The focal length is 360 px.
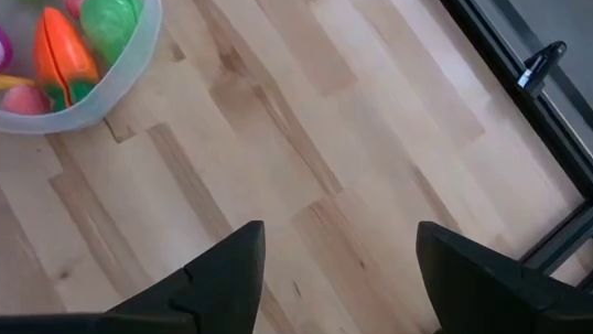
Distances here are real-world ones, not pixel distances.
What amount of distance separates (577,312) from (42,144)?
360mm

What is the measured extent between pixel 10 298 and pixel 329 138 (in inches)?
11.00

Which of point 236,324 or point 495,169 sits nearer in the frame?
point 236,324

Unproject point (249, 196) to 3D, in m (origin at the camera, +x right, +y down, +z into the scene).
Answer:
(-0.040, 0.026, 0.315)

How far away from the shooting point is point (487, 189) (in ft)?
1.132

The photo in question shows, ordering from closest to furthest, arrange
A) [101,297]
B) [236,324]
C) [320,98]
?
[236,324] → [101,297] → [320,98]

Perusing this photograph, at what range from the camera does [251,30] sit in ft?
1.178

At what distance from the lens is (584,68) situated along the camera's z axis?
1392 millimetres

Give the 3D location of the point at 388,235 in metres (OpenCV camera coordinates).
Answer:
(0.083, 0.062, 0.320)

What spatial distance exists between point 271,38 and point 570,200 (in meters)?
0.347

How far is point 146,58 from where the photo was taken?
0.996ft

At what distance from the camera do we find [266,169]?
1.062 ft

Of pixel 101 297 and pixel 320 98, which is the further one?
pixel 320 98

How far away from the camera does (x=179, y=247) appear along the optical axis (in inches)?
11.71

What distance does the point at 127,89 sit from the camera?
0.977 ft

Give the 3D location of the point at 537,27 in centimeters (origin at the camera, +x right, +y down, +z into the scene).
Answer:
(28.7, -16.7, 41.5)

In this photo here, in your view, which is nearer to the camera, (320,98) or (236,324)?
(236,324)

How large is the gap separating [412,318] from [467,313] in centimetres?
25.4

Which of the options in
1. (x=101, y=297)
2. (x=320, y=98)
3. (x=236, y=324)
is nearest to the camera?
(x=236, y=324)

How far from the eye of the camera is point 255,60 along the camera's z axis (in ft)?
1.152

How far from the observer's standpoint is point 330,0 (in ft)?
1.248

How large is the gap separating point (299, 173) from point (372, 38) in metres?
0.166

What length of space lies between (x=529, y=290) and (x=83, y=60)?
0.317 metres
